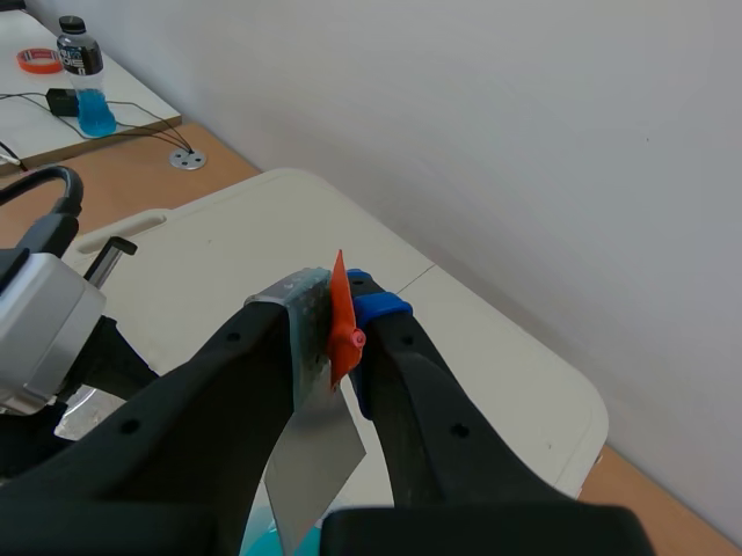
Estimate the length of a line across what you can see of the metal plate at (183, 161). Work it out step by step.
Physical span ≈ 7.4 cm
Opposite edges: (169, 158), (205, 161)
Span in the image = √((205 − 169)² + (161 − 158)²) = 36 px
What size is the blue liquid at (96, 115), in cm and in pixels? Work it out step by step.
Physical span ≈ 9.2 cm
Opposite edges: (95, 90), (98, 136)
Span in the image = √((98 − 95)² + (136 − 90)²) = 46 px
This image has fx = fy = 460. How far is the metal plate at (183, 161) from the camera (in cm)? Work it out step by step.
Distance from the camera = focal length × physical span ÷ span in the image = 460 × 7.4 ÷ 36 = 94.6 cm
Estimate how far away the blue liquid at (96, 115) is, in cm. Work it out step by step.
Distance from the camera = focal length × physical span ÷ span in the image = 460 × 9.2 ÷ 46 = 92.0 cm
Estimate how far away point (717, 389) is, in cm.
56.7
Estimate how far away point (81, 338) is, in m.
0.195
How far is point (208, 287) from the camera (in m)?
0.499
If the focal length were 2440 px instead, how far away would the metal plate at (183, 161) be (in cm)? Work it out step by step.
Distance from the camera = focal length × physical span ÷ span in the image = 2440 × 7.4 ÷ 36 = 501.6 cm
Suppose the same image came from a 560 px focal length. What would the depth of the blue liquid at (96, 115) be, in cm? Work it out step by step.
Distance from the camera = focal length × physical span ÷ span in the image = 560 × 9.2 ÷ 46 = 112.0 cm
